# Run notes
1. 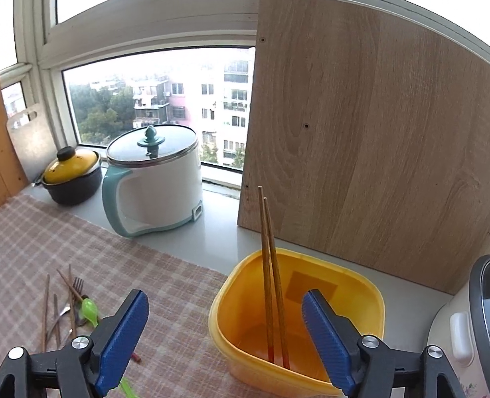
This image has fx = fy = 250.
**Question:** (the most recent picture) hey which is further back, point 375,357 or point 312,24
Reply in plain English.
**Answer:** When point 375,357 and point 312,24 are compared by camera distance, the farther is point 312,24.

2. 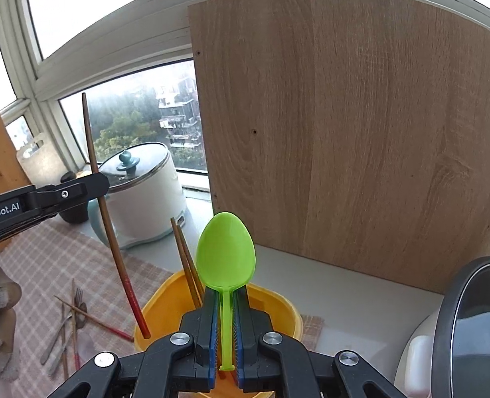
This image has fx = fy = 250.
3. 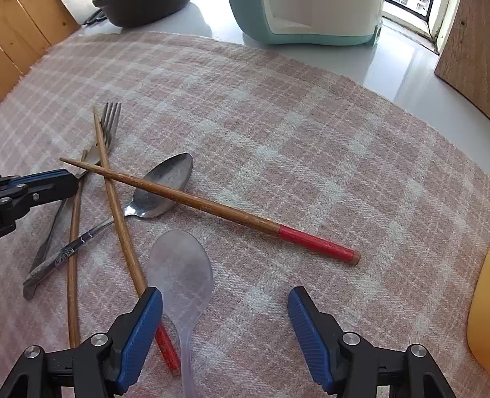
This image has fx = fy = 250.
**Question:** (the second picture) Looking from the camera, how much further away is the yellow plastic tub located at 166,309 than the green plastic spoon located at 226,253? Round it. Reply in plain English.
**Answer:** The front-to-back separation from the green plastic spoon located at 226,253 back to the yellow plastic tub located at 166,309 is 11 cm.

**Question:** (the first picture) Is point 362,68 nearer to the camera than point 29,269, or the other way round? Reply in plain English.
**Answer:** In the comparison between point 29,269 and point 362,68, the closer to the camera is point 362,68.

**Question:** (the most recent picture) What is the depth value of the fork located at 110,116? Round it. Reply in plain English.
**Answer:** The z-distance from the camera to the fork located at 110,116 is 18 cm.

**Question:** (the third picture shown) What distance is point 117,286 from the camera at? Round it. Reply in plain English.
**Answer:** Looking through the camera, point 117,286 is about 13 cm away.

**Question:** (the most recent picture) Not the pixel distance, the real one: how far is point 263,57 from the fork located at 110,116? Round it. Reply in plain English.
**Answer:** The vector from point 263,57 to the fork located at 110,116 has a length of 15 cm.

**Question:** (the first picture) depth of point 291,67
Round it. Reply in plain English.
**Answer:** From the lens, point 291,67 is about 31 cm away.

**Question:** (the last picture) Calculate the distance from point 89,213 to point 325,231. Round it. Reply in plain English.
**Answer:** The Euclidean distance from point 89,213 to point 325,231 measures 16 cm.

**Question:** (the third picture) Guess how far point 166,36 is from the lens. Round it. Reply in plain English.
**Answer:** Point 166,36 appears at a camera distance of 25 cm.

